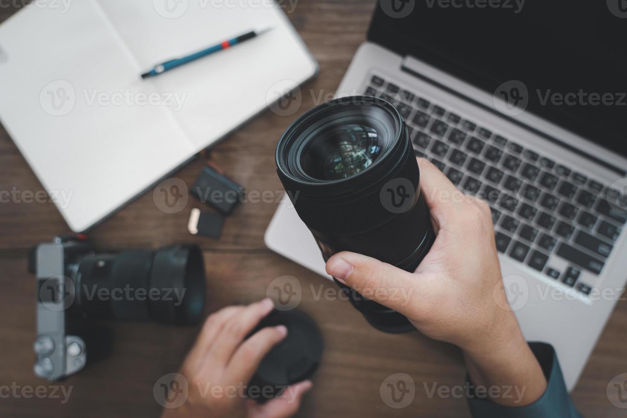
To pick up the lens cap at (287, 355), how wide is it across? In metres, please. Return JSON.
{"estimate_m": 0.087}

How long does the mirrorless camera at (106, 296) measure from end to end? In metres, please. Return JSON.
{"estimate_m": 0.145}

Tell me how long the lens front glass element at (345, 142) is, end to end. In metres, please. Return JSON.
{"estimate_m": 0.065}

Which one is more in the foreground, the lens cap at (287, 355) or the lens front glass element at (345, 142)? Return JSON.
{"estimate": "lens front glass element"}

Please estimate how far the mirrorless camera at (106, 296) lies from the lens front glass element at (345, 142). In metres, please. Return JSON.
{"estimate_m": 0.249}

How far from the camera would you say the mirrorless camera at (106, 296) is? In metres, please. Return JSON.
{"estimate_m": 0.433}

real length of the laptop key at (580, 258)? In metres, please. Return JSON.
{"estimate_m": 0.039}

